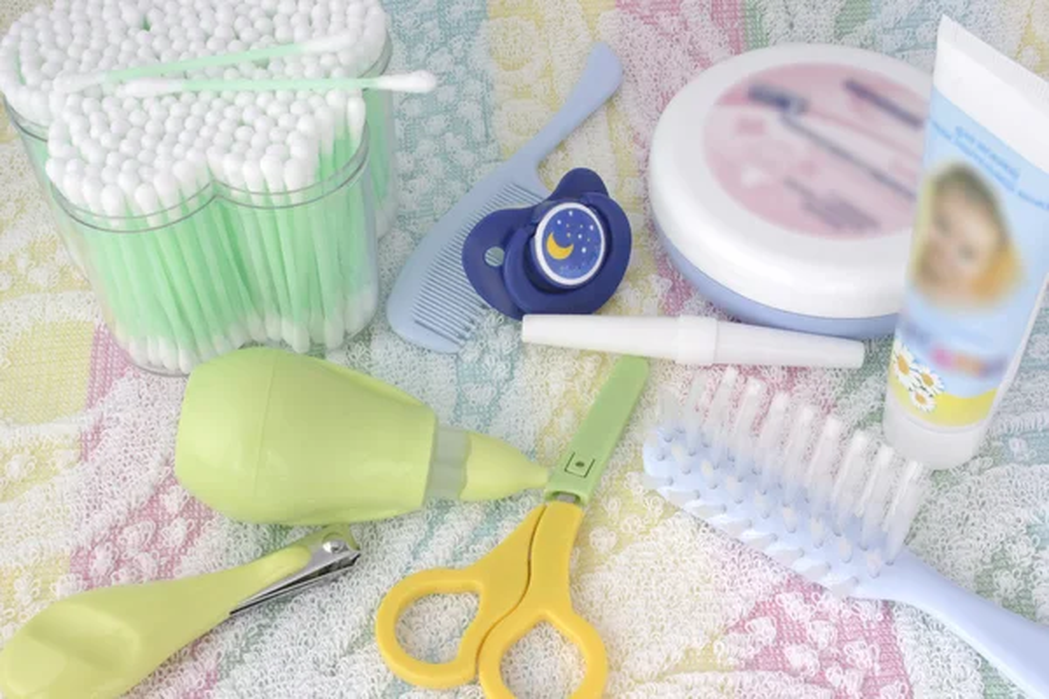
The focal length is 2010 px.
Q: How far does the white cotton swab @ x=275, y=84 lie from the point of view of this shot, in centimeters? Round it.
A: 50
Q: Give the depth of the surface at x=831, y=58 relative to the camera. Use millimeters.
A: 565
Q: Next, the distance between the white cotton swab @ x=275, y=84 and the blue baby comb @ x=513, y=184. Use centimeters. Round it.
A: 9
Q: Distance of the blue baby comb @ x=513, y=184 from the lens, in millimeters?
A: 572
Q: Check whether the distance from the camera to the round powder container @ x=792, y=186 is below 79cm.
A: yes
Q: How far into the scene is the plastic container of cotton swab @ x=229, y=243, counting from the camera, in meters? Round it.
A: 0.51
